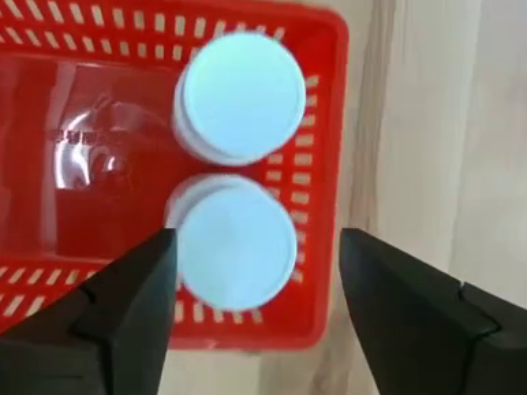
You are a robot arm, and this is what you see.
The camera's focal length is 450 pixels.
Right now, the round cap at pixel (243, 81) is 5.3 centimetres from the gripper tips.
Measured from the fingertips, the red basket at pixel (8, 163) is 12.6 centimetres away.
